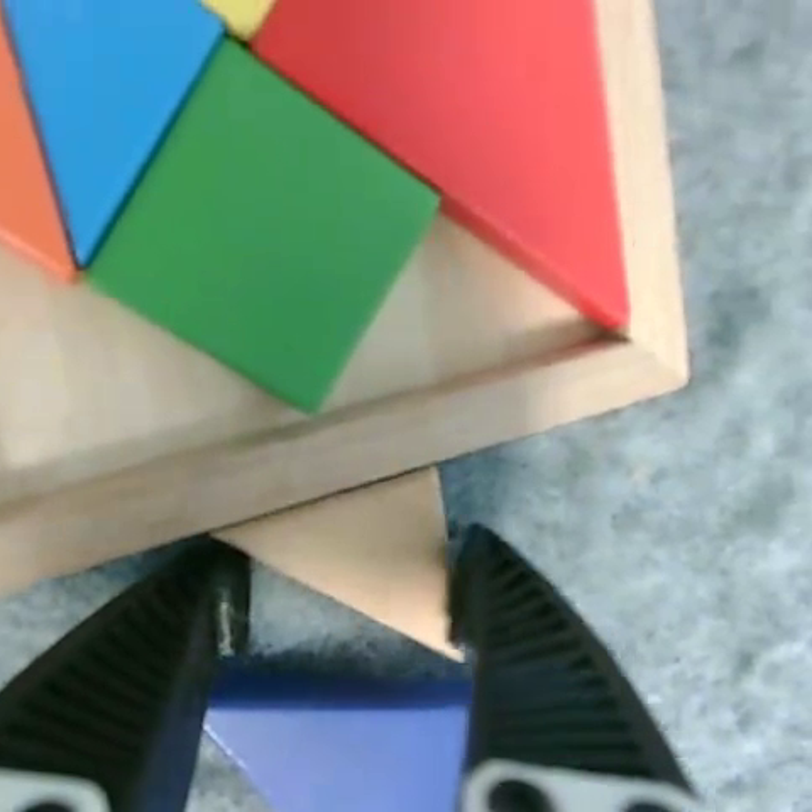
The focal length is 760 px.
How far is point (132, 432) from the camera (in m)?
0.103
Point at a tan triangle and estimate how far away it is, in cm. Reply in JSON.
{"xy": [366, 550], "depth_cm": 11.5}
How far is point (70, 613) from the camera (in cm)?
11.1
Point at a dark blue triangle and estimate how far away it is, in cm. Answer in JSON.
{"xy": [340, 746], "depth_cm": 12.1}
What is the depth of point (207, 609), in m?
0.105
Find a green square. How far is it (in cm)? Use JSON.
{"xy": [266, 254], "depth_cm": 9.8}
